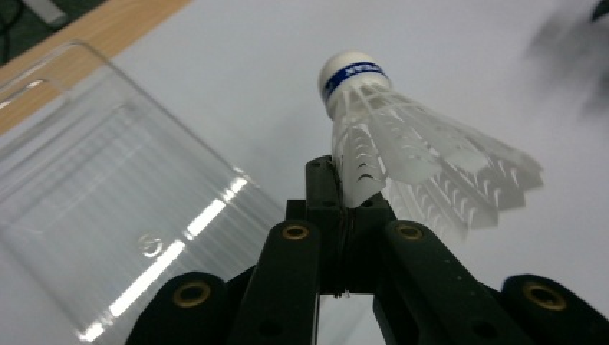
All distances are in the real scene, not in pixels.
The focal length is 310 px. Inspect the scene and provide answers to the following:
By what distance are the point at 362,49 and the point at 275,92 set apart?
0.360ft

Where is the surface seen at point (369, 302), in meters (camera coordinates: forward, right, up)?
(0.242, 0.051, -0.101)

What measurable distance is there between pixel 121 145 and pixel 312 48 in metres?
0.212

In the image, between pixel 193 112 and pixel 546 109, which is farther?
pixel 546 109

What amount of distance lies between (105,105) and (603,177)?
1.562ft

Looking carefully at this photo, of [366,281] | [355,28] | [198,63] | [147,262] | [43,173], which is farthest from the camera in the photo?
[355,28]

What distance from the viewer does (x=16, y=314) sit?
227mm

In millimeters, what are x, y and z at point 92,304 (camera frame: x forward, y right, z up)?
(232, -159, -99)

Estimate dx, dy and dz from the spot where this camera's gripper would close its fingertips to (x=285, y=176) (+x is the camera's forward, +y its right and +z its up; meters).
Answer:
(0.164, -0.027, 0.005)

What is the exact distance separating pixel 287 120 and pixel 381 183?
0.220 meters

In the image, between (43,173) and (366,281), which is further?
(43,173)

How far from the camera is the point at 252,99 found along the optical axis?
304mm

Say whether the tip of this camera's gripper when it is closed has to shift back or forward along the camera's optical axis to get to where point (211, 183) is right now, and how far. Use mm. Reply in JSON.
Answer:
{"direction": "forward", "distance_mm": 158}

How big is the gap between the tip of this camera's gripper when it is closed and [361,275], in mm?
36

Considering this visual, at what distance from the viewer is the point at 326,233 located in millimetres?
83

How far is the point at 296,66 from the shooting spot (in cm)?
32.3

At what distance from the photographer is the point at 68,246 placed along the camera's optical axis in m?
0.246

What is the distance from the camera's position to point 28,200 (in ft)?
0.843

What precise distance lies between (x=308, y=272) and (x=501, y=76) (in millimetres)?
365

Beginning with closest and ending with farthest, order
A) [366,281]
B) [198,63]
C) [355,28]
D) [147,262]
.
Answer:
[366,281] → [147,262] → [198,63] → [355,28]

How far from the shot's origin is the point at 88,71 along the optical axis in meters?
0.305

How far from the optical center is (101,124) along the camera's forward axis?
286 mm

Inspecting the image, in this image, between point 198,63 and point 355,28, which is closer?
point 198,63

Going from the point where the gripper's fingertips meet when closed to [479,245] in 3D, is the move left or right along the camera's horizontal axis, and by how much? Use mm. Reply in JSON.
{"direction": "right", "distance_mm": 138}

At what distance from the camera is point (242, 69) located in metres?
0.317

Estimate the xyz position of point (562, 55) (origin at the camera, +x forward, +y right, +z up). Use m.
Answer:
(0.348, 0.289, 0.132)

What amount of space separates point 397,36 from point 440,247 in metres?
0.331
